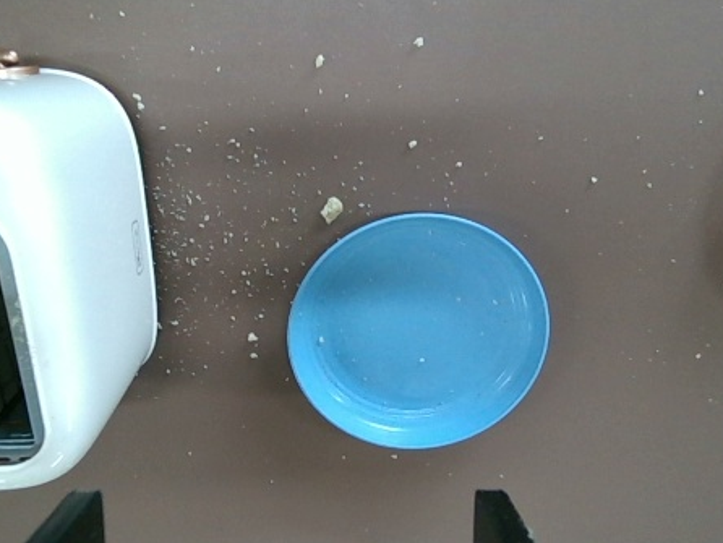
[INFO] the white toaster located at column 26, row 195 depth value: 29.2 cm
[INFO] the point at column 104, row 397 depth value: 36.8 cm
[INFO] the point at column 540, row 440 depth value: 54.5 cm
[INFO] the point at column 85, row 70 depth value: 41.7 cm
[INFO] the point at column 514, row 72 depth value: 43.4 cm
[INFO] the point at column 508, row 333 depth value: 49.4 cm
